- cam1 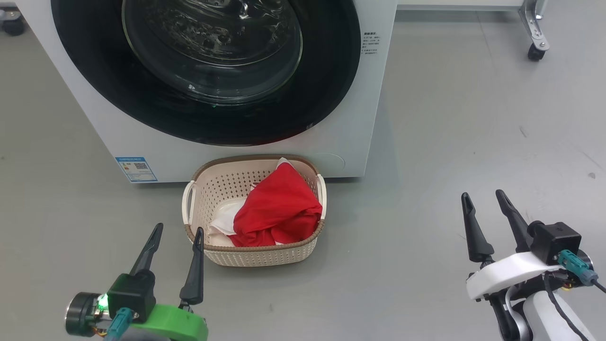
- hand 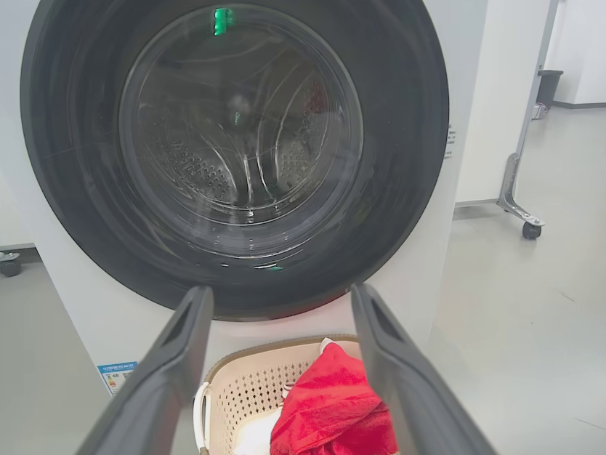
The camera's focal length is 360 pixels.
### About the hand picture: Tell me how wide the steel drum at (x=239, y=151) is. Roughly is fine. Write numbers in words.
two hundred seventy-one millimetres

